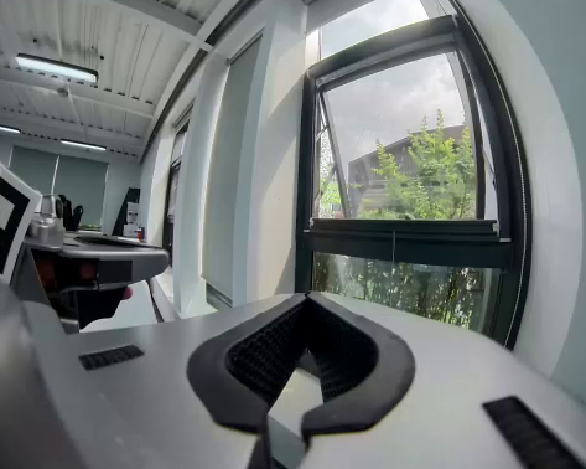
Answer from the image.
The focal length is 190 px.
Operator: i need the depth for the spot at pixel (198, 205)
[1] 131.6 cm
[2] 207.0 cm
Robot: 1
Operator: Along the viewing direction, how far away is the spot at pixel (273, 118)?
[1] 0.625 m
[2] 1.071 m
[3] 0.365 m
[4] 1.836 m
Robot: 1
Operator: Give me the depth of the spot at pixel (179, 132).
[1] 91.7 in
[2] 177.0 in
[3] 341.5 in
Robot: 1
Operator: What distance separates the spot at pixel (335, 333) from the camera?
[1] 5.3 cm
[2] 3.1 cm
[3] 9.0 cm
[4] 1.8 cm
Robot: 3
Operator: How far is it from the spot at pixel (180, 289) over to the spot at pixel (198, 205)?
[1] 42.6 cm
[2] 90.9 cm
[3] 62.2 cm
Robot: 3
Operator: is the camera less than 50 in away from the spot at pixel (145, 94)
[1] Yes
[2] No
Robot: 2
